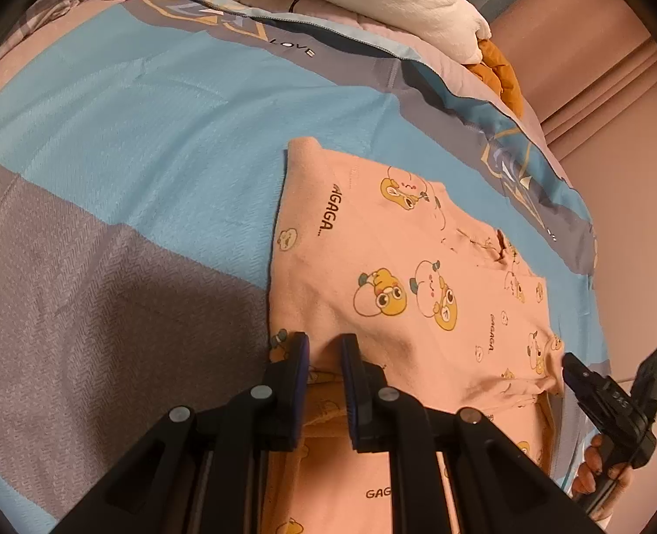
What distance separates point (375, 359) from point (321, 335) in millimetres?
28

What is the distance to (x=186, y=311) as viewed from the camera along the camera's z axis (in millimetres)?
106

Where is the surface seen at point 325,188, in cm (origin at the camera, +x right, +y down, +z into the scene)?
(-0.2, -4.6, 15.2)

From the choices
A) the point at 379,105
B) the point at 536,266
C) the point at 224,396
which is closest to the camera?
the point at 224,396

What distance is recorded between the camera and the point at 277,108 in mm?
177

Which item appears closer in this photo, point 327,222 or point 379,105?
point 327,222

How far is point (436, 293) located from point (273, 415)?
13.6 centimetres

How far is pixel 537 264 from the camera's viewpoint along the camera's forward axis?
0.32 m

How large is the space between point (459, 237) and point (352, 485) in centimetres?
21.0

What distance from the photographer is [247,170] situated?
0.15 m

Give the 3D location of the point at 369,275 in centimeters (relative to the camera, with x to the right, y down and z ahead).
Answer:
(2.0, 0.4, 13.1)

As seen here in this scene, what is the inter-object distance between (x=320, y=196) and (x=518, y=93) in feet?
2.38

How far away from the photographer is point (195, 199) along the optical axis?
0.13 m

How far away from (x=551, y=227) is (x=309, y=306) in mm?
614

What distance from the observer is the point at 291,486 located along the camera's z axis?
91 mm

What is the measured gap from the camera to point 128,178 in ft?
0.37

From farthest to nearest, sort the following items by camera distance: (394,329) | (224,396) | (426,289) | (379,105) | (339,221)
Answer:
1. (379,105)
2. (426,289)
3. (339,221)
4. (394,329)
5. (224,396)

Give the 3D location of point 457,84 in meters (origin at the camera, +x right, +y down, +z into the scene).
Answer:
(0.206, -0.295, 0.319)

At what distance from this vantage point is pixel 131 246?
102 millimetres

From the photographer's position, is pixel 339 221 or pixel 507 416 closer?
pixel 339 221

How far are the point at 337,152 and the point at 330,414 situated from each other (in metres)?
0.17

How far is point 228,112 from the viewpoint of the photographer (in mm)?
157

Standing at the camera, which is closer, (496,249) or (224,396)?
(224,396)
